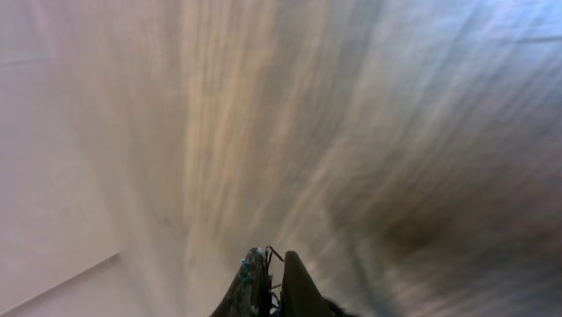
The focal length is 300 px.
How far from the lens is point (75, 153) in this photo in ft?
1.865

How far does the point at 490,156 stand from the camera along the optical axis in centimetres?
6.8

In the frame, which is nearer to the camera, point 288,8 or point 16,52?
point 288,8

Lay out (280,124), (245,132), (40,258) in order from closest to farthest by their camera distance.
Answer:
(280,124) < (245,132) < (40,258)

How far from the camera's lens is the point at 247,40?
0.357 feet

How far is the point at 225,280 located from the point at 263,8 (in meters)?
0.213

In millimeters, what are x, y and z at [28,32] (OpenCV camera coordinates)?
(-346, -173, 401)

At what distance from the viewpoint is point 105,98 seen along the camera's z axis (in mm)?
283

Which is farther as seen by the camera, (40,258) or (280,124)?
(40,258)

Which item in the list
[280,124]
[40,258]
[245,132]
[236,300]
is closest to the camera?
[236,300]

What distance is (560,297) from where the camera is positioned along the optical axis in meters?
0.070

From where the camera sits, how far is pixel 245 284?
6.9 cm

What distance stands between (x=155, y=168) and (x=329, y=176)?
196mm

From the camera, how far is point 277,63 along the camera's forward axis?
0.338ft

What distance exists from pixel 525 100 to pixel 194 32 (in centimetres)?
12.2

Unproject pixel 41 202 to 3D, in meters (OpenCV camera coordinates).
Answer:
(-0.481, 0.089, 0.588)

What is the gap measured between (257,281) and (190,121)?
0.396 feet

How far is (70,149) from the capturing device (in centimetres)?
55.7

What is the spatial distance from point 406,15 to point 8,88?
22.22 inches

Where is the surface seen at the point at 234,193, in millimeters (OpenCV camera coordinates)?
(-26, 20, 168)

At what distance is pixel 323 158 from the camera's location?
0.106 meters

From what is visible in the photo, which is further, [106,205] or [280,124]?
[106,205]

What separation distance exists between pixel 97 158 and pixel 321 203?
445 mm
